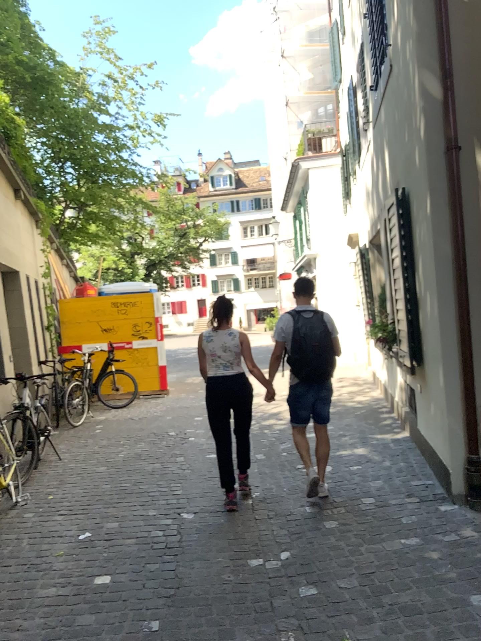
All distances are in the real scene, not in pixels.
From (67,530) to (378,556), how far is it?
86.4 inches

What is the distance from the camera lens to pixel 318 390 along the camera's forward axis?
4.19 metres

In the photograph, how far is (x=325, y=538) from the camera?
350cm

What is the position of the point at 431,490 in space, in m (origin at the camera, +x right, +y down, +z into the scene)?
(1.45, 1.31, 4.11)

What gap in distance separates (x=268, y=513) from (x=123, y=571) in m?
1.24

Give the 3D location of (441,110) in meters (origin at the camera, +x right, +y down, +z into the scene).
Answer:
(1.36, -1.42, 3.66)

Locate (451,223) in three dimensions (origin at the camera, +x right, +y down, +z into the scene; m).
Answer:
(1.42, -0.65, 3.64)

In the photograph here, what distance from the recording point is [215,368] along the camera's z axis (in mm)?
4324

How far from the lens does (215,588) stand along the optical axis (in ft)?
9.73

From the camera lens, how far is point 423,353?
4383mm

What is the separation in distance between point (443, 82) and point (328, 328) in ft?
6.15

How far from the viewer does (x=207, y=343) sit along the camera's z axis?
4.38m

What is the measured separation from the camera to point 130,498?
4539 mm

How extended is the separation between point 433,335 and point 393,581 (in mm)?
1815

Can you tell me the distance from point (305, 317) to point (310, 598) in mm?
1971

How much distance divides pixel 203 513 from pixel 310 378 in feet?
4.35

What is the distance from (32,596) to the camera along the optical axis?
297cm

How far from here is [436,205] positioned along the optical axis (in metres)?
3.74
